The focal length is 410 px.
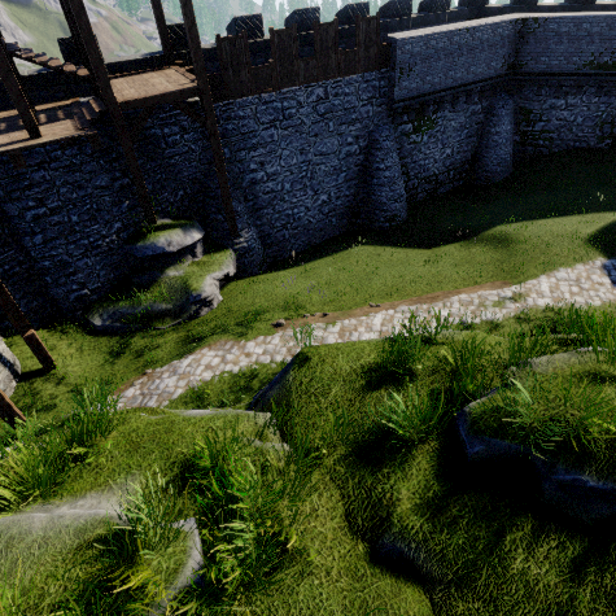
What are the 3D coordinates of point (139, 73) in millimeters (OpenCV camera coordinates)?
(-6527, -9150, 15538)

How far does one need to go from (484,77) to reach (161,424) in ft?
74.1

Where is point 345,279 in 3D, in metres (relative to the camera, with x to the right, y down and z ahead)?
(1.63, -1.30, 17.66)

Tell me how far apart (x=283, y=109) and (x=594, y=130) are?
60.3ft

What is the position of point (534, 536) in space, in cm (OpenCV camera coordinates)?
(239, 237, 452)

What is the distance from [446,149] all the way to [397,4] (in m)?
7.94

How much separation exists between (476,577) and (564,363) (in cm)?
306

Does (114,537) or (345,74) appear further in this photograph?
(345,74)

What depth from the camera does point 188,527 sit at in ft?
15.1

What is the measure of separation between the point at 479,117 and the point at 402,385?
2178 cm

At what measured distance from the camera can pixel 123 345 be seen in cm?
1479

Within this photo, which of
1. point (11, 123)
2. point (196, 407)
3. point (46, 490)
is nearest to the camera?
point (46, 490)

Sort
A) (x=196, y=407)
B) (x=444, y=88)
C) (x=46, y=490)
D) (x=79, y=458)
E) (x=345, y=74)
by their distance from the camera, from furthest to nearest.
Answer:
(x=444, y=88), (x=345, y=74), (x=196, y=407), (x=79, y=458), (x=46, y=490)

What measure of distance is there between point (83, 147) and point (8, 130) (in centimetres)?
249

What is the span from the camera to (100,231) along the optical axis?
47.5 feet

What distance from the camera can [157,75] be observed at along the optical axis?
49.5ft

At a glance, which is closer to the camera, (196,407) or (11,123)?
(196,407)

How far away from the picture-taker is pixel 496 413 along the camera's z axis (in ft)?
16.5

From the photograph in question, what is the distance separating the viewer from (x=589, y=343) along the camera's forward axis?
248 inches

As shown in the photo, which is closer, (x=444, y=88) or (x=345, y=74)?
(x=345, y=74)

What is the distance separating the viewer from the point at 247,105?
15.7 m

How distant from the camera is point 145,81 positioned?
47.9 feet

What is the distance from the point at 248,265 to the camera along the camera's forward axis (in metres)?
18.4
